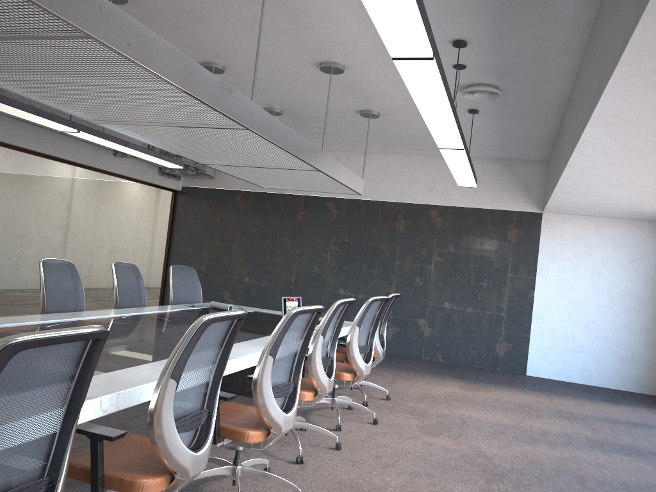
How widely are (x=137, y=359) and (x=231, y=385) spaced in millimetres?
2566

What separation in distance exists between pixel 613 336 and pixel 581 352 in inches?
20.2

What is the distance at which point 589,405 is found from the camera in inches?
278

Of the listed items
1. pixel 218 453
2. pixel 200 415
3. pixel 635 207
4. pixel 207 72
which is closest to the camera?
pixel 200 415

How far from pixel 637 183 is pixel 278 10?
3915 millimetres

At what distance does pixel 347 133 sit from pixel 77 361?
282 inches

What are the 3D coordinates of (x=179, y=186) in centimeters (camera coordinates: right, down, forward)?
(-282, -114, 1081)

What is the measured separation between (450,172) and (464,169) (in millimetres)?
3911

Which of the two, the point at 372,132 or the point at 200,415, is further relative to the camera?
the point at 372,132

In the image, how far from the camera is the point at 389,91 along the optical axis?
20.6 feet

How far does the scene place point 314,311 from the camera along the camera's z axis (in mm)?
3119

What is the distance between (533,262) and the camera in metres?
8.88

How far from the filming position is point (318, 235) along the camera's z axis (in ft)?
32.7

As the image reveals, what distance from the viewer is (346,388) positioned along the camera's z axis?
6464 mm

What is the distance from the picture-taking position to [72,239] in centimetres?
848

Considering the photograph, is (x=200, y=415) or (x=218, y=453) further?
(x=218, y=453)

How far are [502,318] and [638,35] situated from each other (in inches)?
274

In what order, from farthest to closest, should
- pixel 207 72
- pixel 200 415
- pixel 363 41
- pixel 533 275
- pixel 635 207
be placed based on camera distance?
pixel 533 275 > pixel 635 207 > pixel 363 41 > pixel 207 72 > pixel 200 415

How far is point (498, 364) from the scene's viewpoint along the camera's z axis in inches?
352

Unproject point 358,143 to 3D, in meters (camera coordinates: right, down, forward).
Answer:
(0.49, -1.65, 9.11)

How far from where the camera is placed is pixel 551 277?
8.78 meters

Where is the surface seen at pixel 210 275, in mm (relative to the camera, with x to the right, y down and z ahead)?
(-2188, 554, 10574)

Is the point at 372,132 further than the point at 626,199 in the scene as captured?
Yes
